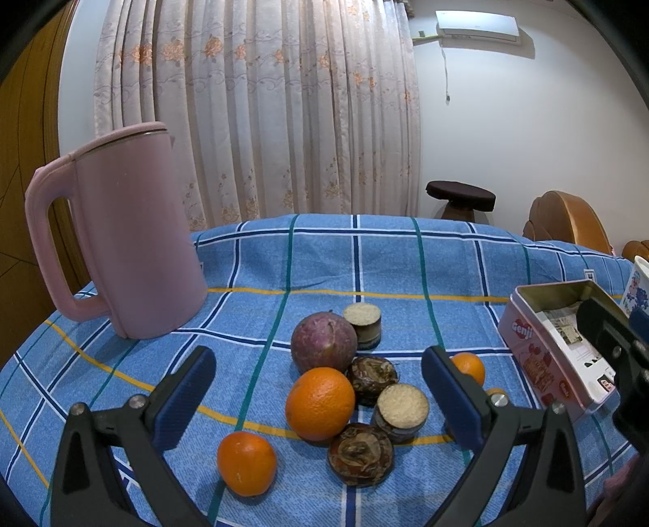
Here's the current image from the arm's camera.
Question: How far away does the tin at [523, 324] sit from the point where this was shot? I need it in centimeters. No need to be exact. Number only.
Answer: 16

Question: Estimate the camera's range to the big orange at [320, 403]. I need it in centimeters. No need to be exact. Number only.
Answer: 12

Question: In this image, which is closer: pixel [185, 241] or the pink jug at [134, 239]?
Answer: pink jug at [134, 239]

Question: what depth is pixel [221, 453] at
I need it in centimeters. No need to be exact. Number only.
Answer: 10

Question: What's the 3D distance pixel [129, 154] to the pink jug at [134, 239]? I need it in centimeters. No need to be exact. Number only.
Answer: 8

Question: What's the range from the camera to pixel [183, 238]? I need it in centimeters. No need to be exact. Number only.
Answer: 24

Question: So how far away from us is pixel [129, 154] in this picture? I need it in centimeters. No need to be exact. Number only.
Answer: 15

